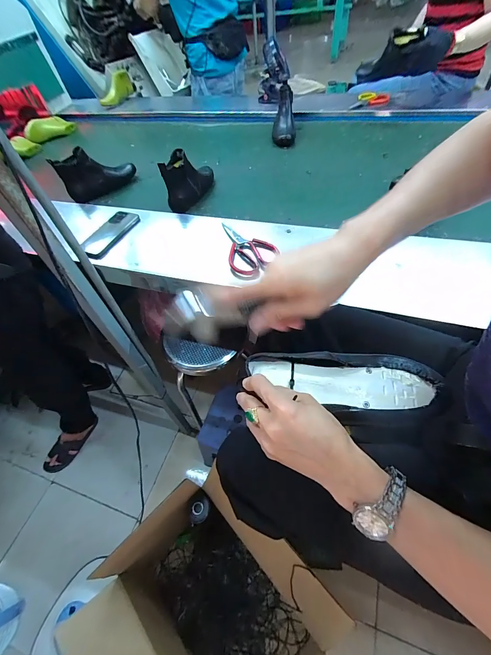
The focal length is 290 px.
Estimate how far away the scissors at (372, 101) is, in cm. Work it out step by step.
Edge pixels: (350, 106), (389, 101)
Actual span parallel to the image plane ≈ 15.9 cm
Span in the image = √((389 - 350)² + (106 - 101)²) = 39 px
Depth = focal length × actual span / span in the image = 290 × 15.9 / 39 = 118.2 cm
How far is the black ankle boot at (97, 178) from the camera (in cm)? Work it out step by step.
Edge pixels: (68, 194), (134, 165)
Actual span parallel to the image plane ≈ 22.9 cm
Span in the image = √((134 - 68)² + (194 - 165)²) = 72 px
Depth = focal length × actual span / span in the image = 290 × 22.9 / 72 = 92.2 cm
